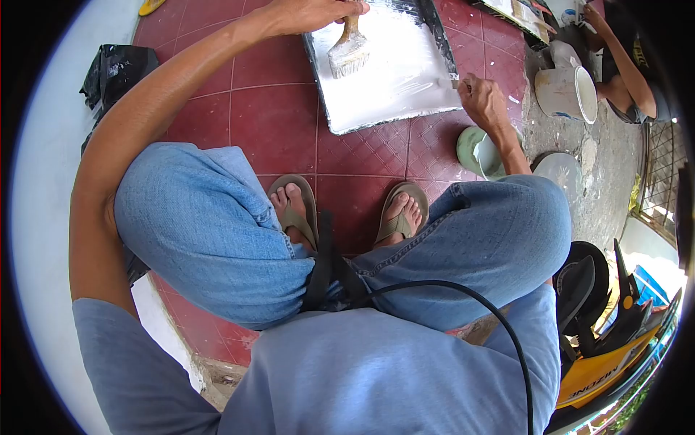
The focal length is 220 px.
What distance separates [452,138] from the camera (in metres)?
0.46

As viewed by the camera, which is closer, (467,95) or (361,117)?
(467,95)

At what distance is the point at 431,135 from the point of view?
18.02 inches

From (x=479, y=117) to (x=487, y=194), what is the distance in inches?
7.27

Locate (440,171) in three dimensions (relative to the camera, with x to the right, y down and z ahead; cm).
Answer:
(20.7, -11.2, 49.3)

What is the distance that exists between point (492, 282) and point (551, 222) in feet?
0.24

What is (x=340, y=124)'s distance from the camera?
0.38 metres

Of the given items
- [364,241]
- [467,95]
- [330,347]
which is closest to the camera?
[330,347]

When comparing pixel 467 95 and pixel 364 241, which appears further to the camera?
pixel 364 241

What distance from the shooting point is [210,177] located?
15.8 centimetres

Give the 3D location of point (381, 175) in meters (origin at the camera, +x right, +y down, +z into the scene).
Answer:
(0.061, -0.096, 0.489)

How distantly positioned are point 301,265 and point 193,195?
152 millimetres

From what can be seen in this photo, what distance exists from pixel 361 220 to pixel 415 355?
0.37 metres

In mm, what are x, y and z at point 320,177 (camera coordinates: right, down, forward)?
(-73, -89, 476)

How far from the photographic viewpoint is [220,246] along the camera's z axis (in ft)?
0.50

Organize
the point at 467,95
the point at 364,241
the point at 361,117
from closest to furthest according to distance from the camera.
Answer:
the point at 467,95 < the point at 361,117 < the point at 364,241

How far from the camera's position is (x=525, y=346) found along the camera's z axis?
0.15 m

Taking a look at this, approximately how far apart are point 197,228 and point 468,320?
0.894 ft

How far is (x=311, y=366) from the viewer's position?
0.521ft

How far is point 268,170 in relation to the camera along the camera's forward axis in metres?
0.45

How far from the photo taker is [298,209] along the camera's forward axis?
46.0 centimetres

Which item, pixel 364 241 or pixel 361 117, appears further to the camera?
pixel 364 241

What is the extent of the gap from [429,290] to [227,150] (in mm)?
276
